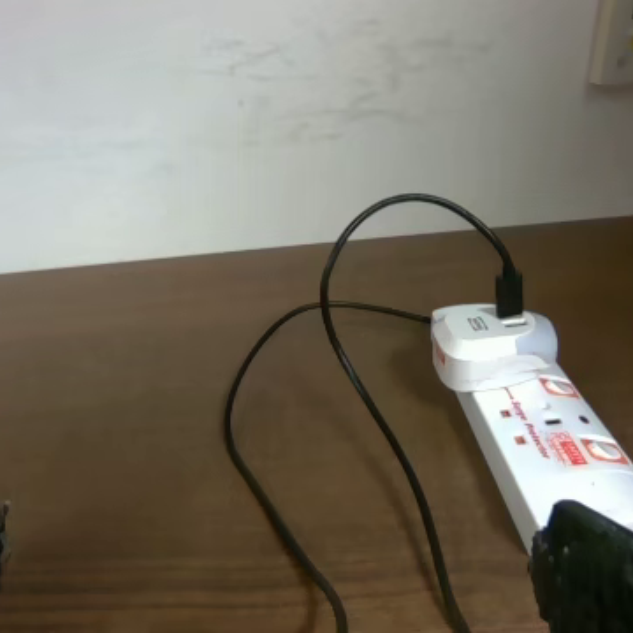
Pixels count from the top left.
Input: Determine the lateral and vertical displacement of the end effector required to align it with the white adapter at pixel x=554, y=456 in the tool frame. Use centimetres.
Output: right: 14.4 / down: 11.7
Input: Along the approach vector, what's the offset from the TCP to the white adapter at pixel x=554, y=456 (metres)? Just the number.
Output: 0.166
